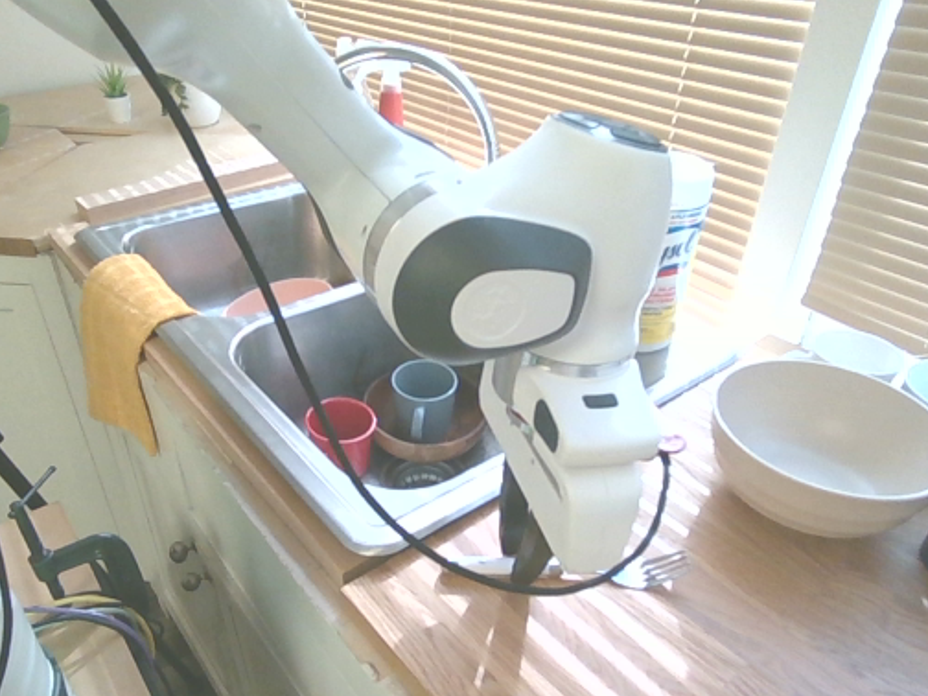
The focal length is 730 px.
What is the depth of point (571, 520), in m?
0.430
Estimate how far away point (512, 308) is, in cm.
37.3
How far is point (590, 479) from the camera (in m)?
0.425
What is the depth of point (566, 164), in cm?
37.2
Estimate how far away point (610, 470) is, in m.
0.430
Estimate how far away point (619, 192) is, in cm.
37.7
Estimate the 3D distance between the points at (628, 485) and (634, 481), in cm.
0.4
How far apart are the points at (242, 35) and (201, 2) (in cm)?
7.7
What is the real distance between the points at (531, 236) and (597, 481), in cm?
15.2
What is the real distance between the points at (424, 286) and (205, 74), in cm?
14.7
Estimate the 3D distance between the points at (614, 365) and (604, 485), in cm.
7.2
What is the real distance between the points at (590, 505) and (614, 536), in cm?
3.0
